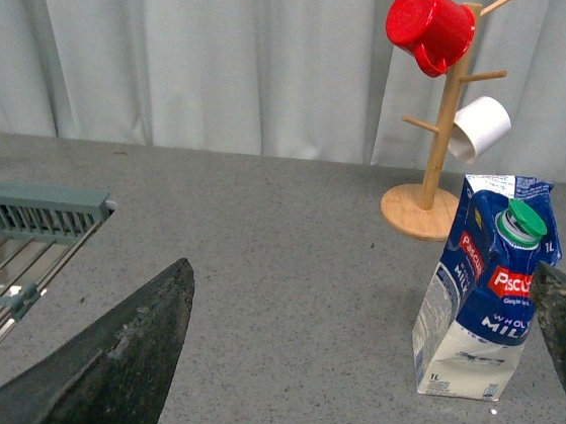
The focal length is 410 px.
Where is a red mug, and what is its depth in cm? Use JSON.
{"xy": [427, 23], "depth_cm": 40.0}
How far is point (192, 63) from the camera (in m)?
0.652
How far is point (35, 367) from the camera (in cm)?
6.4
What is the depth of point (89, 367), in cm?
6.4
